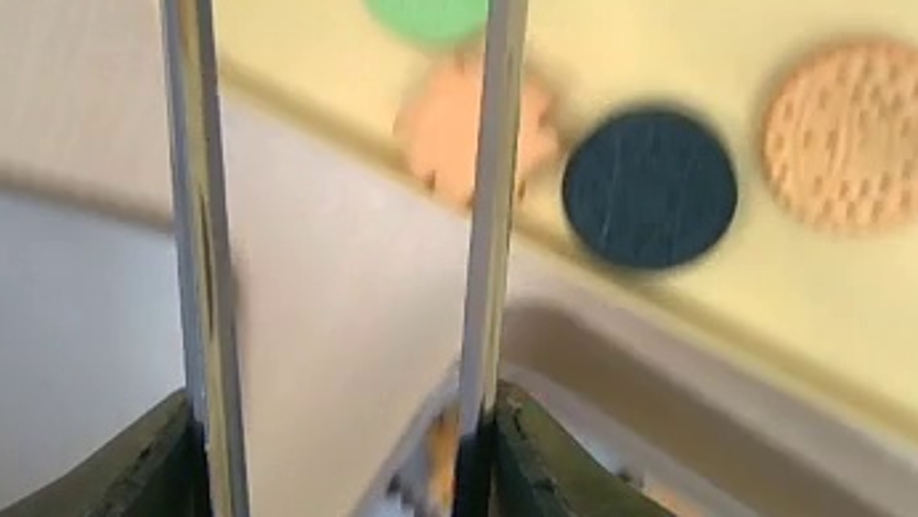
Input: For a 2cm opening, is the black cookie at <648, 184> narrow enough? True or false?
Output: False
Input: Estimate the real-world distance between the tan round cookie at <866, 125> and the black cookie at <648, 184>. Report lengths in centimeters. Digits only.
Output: 5.5
